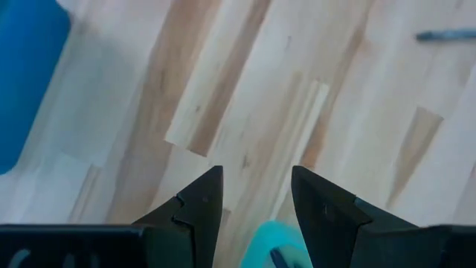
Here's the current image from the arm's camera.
How would the gripper need to translate, in its own coordinates, for its tips to touch the blue bin at (x=26, y=83)?
7.4 inches to the left, then 1.1 inches up, then 4.1 inches forward
Compute the up-down displacement of the crayon at (x=445, y=34) from the gripper's pointing axis in the tool frame.
2.8 inches up
left/right distance from the fingertips to the crayon at (x=445, y=34)
8.0 inches to the right
Along the direction of approach, how far does the crayon at (x=445, y=34) lie ahead of the tips?
Roughly 6.8 inches
